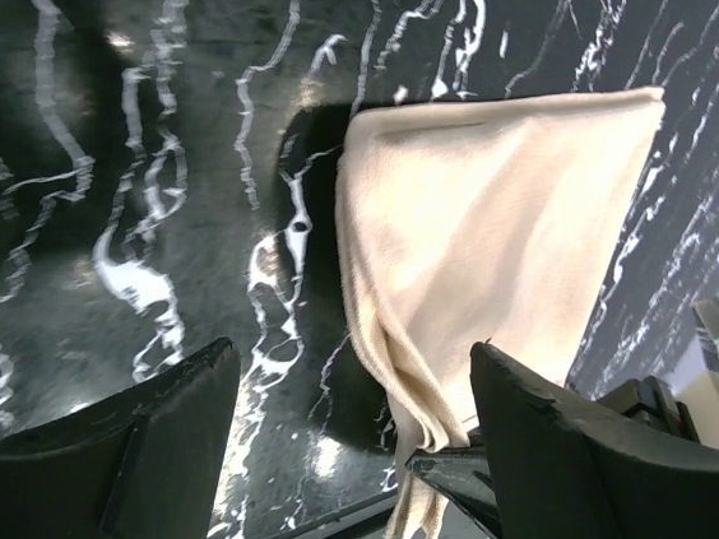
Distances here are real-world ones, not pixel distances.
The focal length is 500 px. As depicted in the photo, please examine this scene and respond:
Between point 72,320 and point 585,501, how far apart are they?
0.157 meters

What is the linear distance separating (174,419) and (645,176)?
38.2cm

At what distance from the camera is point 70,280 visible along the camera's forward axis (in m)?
0.156

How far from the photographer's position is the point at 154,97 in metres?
0.147

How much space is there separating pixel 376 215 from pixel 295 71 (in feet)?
0.217

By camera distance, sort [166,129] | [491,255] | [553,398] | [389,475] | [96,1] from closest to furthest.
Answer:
[553,398] < [96,1] < [166,129] < [491,255] < [389,475]

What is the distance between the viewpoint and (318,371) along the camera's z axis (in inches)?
9.73

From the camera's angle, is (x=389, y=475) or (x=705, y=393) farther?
(x=389, y=475)

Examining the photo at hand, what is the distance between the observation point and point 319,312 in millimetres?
228

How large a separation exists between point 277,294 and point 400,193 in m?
0.068

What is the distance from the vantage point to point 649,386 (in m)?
0.234

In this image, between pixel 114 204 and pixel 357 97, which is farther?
pixel 357 97

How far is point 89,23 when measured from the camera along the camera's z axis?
13.0cm

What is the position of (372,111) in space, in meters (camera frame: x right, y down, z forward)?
(0.005, -0.061, 0.193)

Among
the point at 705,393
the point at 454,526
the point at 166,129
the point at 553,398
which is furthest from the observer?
the point at 454,526

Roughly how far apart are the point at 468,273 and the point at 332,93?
135 millimetres

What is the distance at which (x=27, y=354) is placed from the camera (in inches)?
6.21

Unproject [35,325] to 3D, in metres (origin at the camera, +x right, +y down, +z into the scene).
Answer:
(-0.102, 0.018, 0.155)

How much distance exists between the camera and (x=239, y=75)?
0.158 metres

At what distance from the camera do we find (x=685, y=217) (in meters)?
0.458

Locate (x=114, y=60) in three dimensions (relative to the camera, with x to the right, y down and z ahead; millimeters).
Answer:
(-67, -57, 136)

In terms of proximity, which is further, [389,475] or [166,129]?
[389,475]

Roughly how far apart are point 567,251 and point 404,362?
157mm
